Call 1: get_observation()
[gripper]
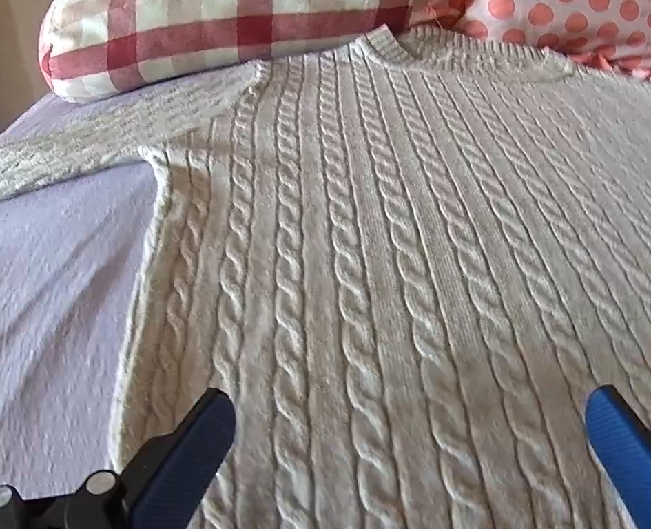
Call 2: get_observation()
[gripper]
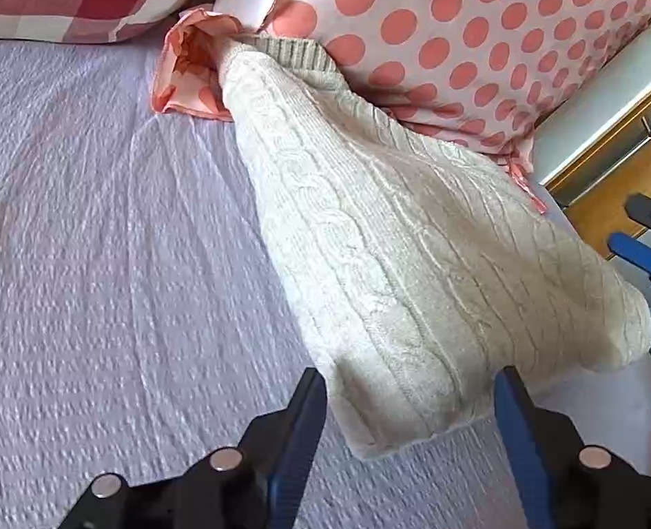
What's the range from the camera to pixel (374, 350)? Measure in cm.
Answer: approximately 13.3 centimeters
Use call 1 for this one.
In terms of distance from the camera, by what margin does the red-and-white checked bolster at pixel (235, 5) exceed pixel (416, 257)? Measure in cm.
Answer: approximately 15.1 centimeters
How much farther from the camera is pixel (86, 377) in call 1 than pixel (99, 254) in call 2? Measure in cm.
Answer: 2.2 centimeters
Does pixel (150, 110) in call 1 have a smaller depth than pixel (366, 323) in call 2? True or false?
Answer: false
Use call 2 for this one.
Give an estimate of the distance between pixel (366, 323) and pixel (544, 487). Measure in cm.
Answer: approximately 8.1 centimeters
